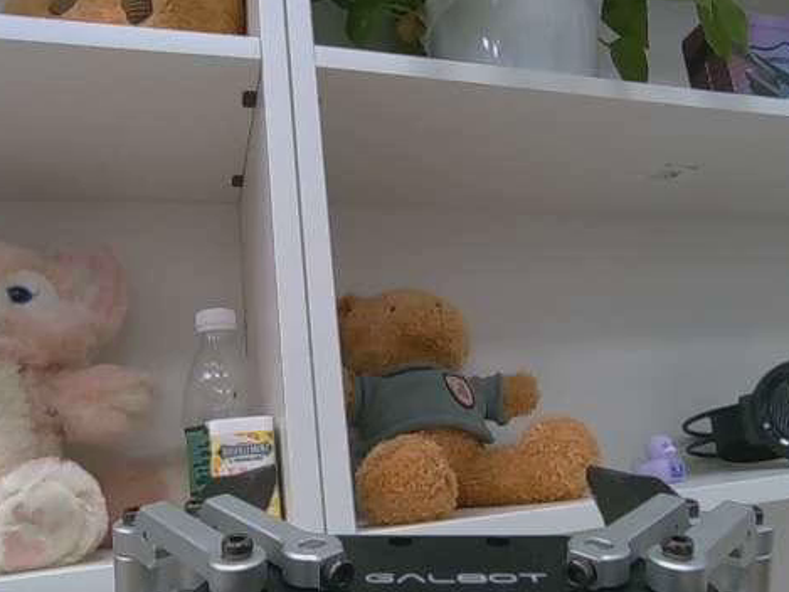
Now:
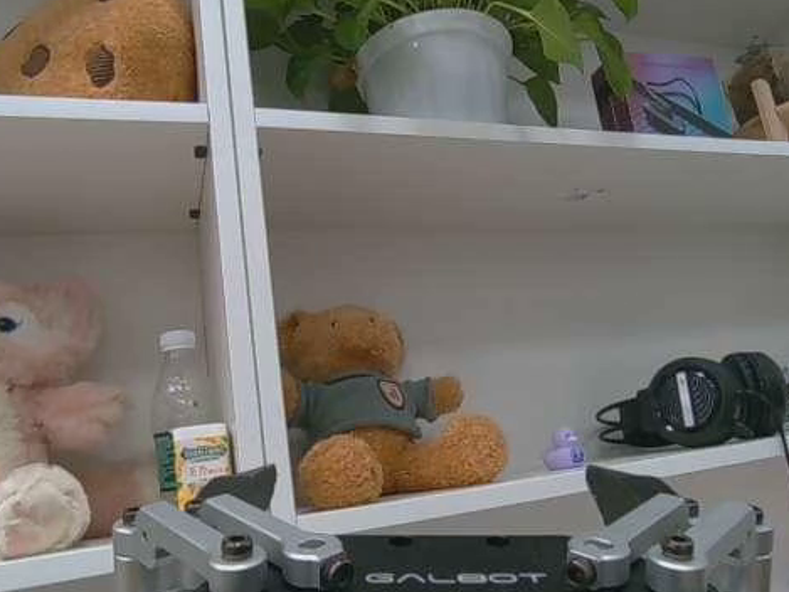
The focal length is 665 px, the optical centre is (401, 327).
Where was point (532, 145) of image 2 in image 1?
[624, 103]
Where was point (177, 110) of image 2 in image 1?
[222, 41]
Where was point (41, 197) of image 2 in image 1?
[65, 153]
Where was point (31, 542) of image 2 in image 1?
[33, 553]
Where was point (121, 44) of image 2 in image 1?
out of view
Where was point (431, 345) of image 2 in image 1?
[497, 339]
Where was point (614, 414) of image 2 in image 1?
[706, 424]
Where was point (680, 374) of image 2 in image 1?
out of view
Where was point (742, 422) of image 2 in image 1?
out of view
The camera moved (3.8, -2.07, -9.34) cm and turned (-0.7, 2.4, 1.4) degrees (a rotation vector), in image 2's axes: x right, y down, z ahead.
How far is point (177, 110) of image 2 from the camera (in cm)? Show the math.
In image 1: (222, 41)
Lens distortion: small
Corrected for the turn = (222, 41) rotated by (0.7, -2.4, -1.4) degrees = (184, 33)
Disparity in y = 33 − 110 = -77 px
Pixels from centre = 33 − 327 = -294 px
Depth = (focal length × move down − pixels from centre × move ahead) ÷ disparity = (665 × (-2.07) − (-294) × (-9.34)) ÷ (-77) = (-1376.55 − 2745.96) ÷ (-77) = -4122.51 ÷ (-77) = 53.5 cm
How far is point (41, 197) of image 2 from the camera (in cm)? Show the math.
In image 1: (65, 153)
Lens distortion: small
Corrected for the turn = (65, 153) rotated by (0.7, -2.4, -1.4) degrees = (24, 149)
Disparity in y = 149 − 197 = -48 px
Pixels from centre = 149 − 327 = -178 px
Depth = (focal length × move down − pixels from centre × move ahead) ÷ disparity = (665 × (-2.07) − (-178) × (-9.34)) ÷ (-48) = (-1376.55 − 1662.52) ÷ (-48) = -3039.07 ÷ (-48) = 63.3 cm
